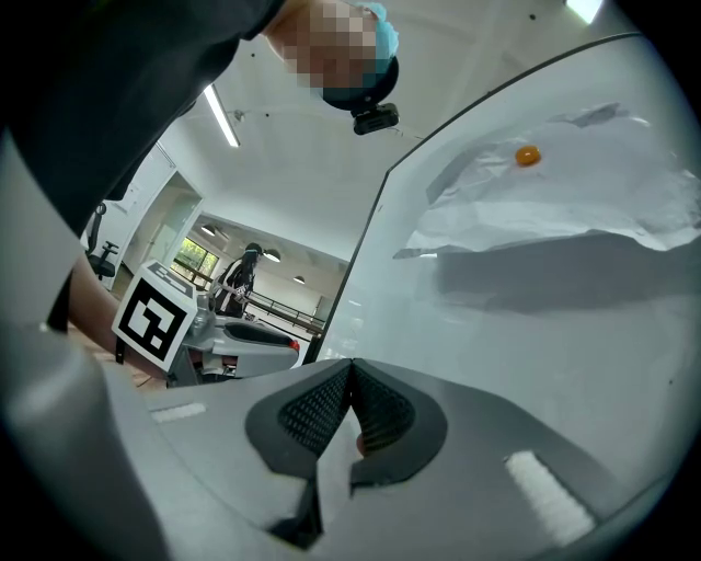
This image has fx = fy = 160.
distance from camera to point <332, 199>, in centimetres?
Point <332, 199> sits about 294.9 cm away.
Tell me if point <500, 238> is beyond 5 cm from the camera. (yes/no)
yes
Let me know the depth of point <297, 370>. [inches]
Depth: 3.2 in.
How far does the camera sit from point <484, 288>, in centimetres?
About 12.1 cm from the camera.
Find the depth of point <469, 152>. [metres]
I'd say 0.171 m.
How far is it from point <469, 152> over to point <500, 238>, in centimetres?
17.5 cm or so.
